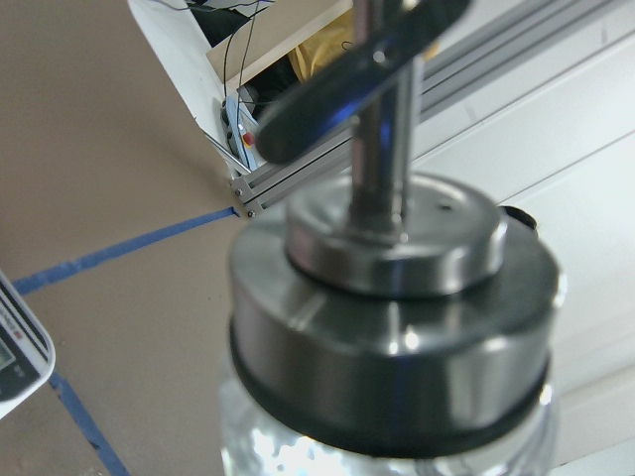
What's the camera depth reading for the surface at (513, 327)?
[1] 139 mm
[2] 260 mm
1
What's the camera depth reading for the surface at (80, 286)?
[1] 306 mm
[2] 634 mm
1
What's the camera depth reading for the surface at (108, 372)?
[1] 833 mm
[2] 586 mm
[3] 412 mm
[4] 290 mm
4
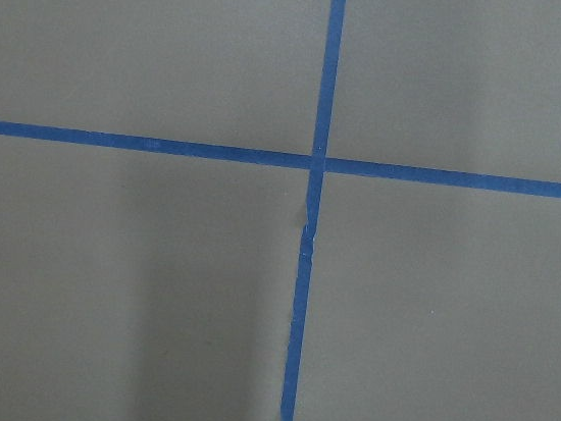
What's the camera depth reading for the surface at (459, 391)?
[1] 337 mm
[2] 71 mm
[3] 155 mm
1
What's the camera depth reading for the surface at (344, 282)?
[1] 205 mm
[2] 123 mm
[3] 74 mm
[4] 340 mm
4
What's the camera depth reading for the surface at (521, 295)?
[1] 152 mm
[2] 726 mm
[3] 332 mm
3
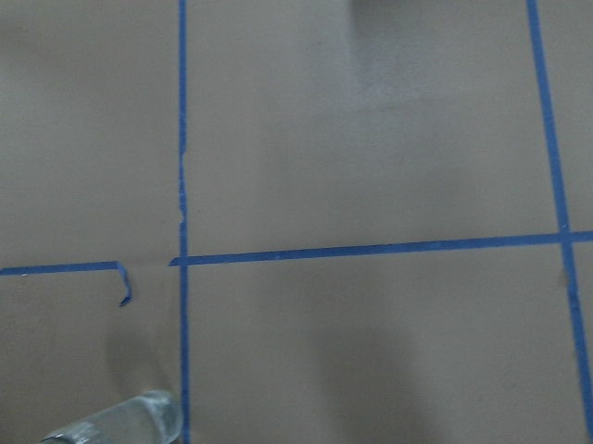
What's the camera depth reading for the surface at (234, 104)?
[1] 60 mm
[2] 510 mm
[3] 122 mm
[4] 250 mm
2
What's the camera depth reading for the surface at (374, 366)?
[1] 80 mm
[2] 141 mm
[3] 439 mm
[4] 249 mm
3
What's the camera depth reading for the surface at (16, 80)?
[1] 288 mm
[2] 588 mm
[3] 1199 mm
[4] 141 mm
2
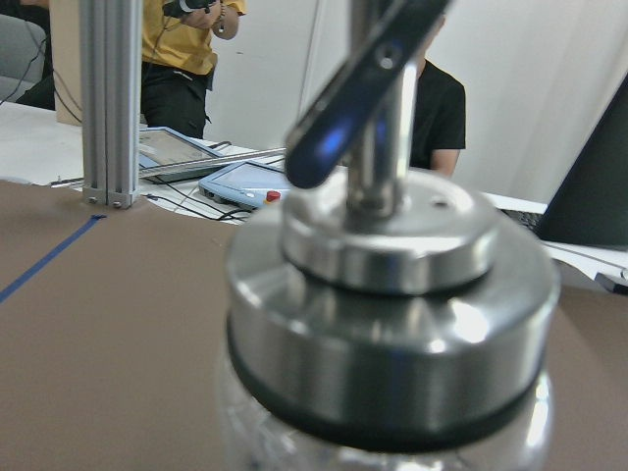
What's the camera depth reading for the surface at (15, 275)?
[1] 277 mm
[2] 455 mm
2
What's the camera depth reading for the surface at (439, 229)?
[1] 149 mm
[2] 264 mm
1
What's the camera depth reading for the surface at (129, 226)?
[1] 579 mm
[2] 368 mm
1
